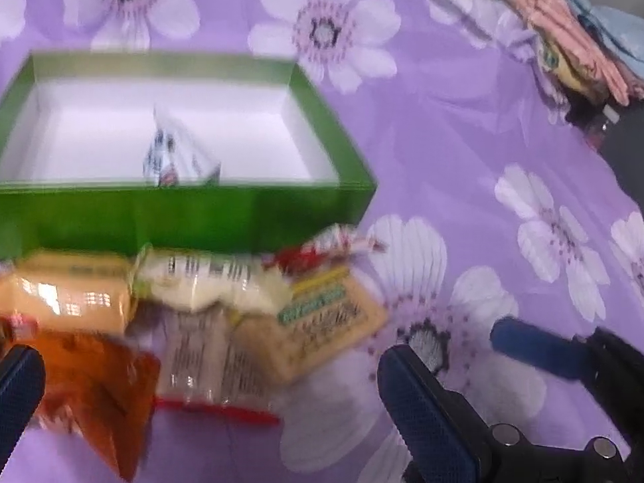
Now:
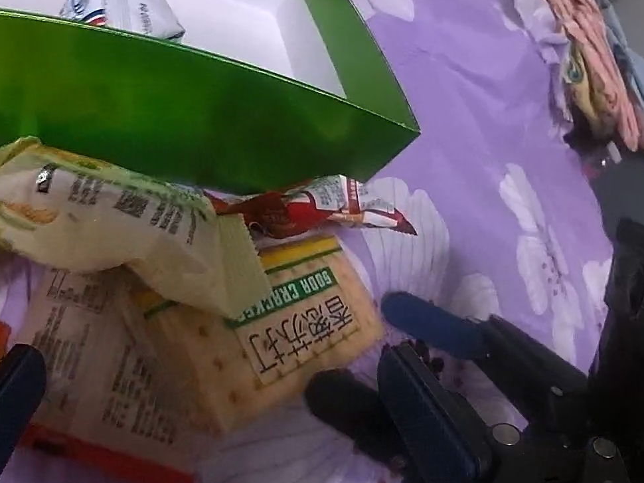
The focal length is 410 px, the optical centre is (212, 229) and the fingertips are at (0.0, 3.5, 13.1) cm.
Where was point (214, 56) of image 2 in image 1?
[238, 185]
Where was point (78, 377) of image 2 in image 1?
[204, 366]
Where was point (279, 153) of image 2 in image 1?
[295, 222]
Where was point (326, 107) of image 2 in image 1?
[317, 190]
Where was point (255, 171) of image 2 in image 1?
[284, 235]
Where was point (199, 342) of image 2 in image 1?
[266, 336]
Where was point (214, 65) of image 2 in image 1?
[243, 189]
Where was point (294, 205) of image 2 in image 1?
[303, 251]
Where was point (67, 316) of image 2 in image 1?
[192, 337]
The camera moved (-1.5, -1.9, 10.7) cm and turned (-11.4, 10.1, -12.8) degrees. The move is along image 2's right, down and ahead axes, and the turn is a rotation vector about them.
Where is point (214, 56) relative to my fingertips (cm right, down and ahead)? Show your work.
Match in image 1: (238, 185)
Lens distortion: too large to triangulate
Depth by eye ≈ 12.0 cm
Right of the camera ≈ 0.0 cm
Down from the camera ≈ -5.4 cm
Offset = (right, down, depth) - fingertips = (0.0, -5.4, 12.0) - (0.0, 3.5, 13.1) = (0.0, -8.9, -1.1) cm
Between the fingers? no
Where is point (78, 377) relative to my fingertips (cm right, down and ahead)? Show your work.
Match in image 1: (204, 366)
Lens distortion: large, but it has little effect on this depth
Corrected for the turn = (204, 366) rotated by (11.4, -10.1, 12.8) degrees = (112, 270)
Parallax in y = 270 - 377 = -107 px
Pixels from centre = 270 - 229 = 41 px
Depth = (focal length · move down - pixels from centre · move ahead) / parallax = (410 · (-1.9) - 41 · 10.7) / (-107) = (-779 - 438.7) / (-107) = -1217.7 / (-107) = 11.4 cm
Right of the camera ≈ -4.1 cm
Down from the camera ≈ 4.5 cm
Offset = (right, down, depth) - fingertips = (-4.1, 4.5, 11.4) - (0.0, 3.5, 13.1) = (-4.1, 1.0, -1.7) cm
Between the fingers? maybe
